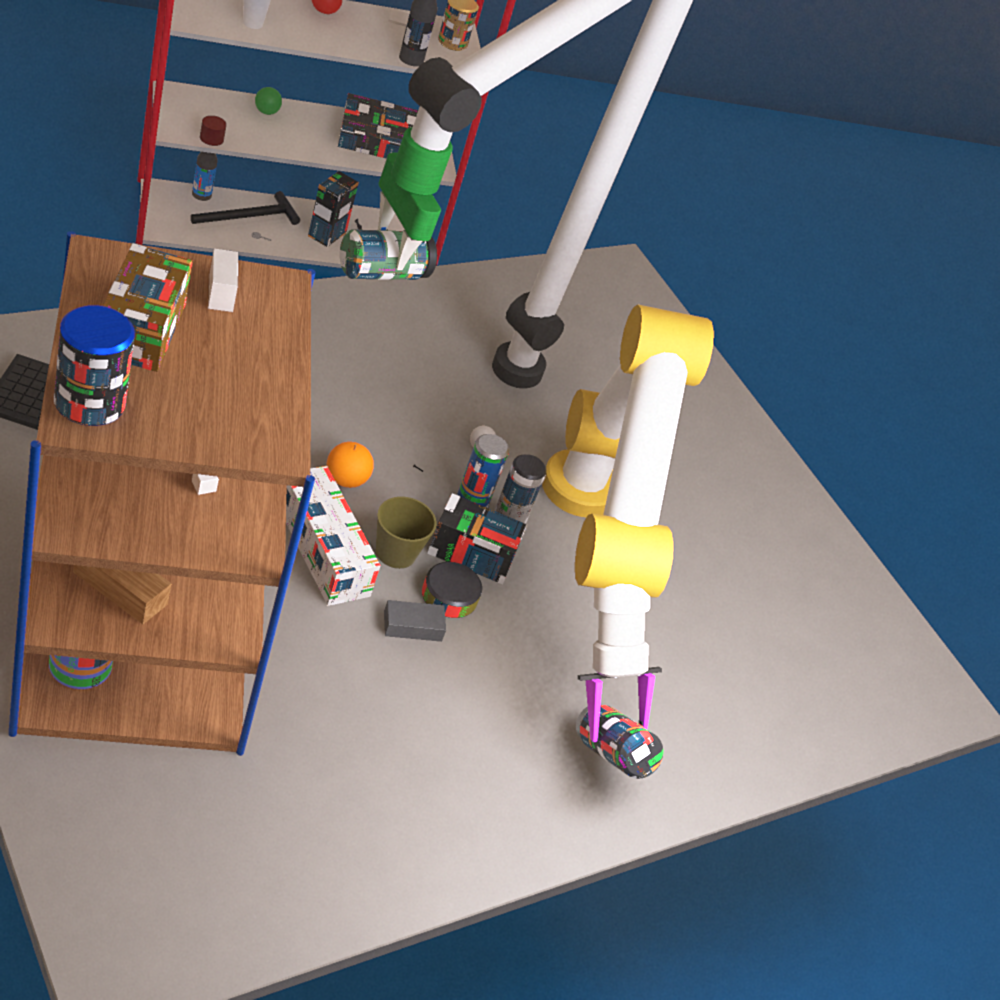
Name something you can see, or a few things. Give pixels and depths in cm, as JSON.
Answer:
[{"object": "box", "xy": [333, 541], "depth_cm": 226.6}]

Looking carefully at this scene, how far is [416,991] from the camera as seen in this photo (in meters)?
2.78

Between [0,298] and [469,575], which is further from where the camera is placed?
[0,298]

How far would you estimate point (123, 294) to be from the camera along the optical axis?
1.73 meters

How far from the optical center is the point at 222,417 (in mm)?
1735

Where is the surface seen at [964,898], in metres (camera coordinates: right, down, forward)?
(0.944, 0.810, 3.230)

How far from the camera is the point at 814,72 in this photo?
203.47 inches

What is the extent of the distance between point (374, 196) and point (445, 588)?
2264mm

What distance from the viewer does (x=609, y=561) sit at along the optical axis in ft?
6.71

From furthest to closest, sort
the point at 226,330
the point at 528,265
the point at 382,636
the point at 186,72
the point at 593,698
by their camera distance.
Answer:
the point at 186,72 > the point at 528,265 > the point at 382,636 > the point at 593,698 > the point at 226,330

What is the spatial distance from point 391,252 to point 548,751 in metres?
0.73

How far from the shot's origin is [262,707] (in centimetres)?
212.6

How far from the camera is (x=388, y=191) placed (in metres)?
2.24

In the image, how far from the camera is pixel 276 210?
4136 millimetres

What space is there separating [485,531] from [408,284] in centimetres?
65.3

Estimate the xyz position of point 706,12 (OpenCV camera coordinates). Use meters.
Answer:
(0.643, -1.518, 4.950)

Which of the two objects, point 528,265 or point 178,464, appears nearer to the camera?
point 178,464

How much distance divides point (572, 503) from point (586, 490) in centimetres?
3.3
